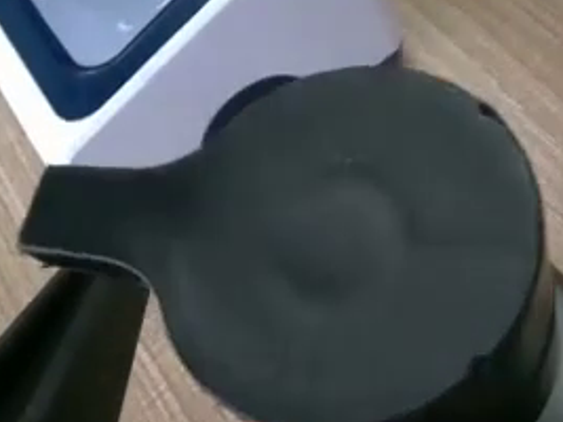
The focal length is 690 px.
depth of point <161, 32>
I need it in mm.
181

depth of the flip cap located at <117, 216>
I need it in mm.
61

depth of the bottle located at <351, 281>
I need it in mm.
47

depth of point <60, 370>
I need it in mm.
89

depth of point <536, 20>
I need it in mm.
217

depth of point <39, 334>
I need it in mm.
94

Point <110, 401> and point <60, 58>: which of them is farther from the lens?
point <60, 58>

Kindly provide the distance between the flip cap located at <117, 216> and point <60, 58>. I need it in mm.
148

